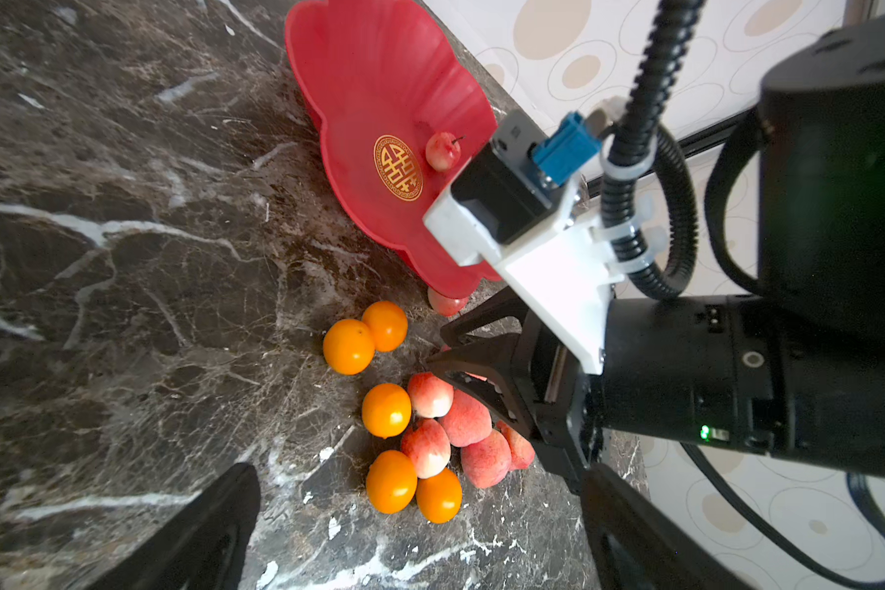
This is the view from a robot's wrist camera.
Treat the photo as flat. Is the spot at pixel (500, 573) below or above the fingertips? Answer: below
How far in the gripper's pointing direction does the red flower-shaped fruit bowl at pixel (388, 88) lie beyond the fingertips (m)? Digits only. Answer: 0.304
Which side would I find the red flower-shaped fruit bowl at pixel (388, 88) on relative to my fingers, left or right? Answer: left
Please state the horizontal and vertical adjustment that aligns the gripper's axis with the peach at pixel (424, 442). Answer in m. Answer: 0.005 right, 0.097 down
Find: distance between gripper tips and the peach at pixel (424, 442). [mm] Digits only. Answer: 136
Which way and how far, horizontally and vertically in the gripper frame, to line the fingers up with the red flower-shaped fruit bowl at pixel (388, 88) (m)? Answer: 0.028 left, 0.108 up
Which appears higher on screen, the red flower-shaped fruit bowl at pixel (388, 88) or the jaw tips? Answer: the red flower-shaped fruit bowl at pixel (388, 88)
